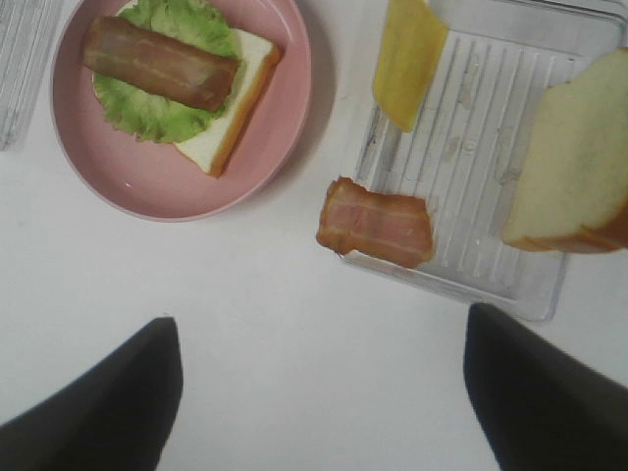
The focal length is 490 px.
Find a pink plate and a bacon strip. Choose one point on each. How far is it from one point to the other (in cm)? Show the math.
Pink plate: at (144, 179), depth ≈ 38.1 cm
Bacon strip: at (385, 226), depth ≈ 34.6 cm
Gap in the image plane ≈ 18.5 cm
Depth gap = 38.1 − 34.6 = 3.5 cm
Distance = √(gap in the image plane² + depth gap²) = √(18.5² + 3.5²) = 18.8 cm
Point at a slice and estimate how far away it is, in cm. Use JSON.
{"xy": [570, 206], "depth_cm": 24.6}
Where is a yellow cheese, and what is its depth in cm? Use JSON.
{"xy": [415, 34], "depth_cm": 31.9}
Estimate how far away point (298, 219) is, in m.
0.36
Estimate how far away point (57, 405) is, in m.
0.08
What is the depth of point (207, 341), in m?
0.37
